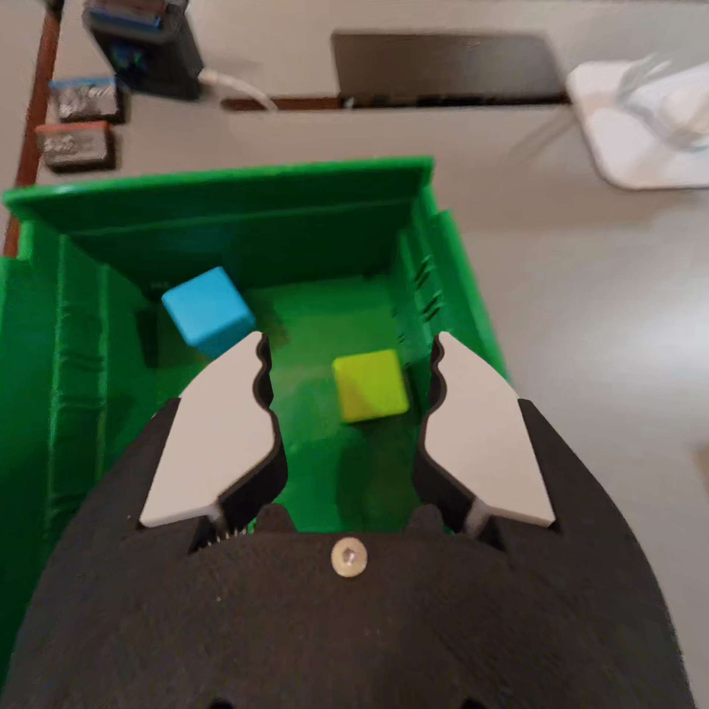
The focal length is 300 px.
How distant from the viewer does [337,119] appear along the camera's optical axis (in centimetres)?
29.7

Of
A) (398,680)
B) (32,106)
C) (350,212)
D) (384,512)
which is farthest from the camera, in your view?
(32,106)

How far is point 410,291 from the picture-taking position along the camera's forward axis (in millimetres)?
202

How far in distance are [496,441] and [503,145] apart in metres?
0.35

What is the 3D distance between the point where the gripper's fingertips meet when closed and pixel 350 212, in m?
0.09

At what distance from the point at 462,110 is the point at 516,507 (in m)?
0.39

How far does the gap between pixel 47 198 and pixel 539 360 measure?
12.85 inches

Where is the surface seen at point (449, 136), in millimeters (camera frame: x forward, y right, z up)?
(302, 97, 222)

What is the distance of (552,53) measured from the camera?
345 millimetres

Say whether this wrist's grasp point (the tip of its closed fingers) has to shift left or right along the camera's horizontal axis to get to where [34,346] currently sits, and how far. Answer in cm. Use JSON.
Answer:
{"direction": "left", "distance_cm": 14.5}

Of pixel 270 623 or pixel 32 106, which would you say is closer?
pixel 270 623

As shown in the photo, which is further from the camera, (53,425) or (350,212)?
(350,212)

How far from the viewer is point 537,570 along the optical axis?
52 mm

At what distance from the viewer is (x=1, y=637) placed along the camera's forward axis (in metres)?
0.11

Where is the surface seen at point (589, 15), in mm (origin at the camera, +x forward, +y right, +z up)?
(366, 290, 417)

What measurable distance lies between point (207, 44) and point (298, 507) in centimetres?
45.4

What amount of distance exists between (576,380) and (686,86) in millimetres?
386

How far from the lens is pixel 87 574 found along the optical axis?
0.168ft

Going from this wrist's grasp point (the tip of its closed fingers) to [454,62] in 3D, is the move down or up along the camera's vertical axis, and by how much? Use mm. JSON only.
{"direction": "up", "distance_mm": 314}

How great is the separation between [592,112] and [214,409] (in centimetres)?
46.6

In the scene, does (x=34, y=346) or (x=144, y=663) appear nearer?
(x=144, y=663)

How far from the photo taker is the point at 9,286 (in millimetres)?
130

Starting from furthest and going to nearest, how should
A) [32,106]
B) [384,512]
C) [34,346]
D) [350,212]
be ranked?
[32,106] → [384,512] → [350,212] → [34,346]

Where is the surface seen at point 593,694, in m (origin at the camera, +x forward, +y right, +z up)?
(0.037, 0.030, -0.043)

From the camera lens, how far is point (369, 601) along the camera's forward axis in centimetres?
4.5

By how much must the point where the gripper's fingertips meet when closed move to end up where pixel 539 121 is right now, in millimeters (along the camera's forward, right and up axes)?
(172, 198, 238)

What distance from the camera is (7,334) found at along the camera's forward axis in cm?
12.6
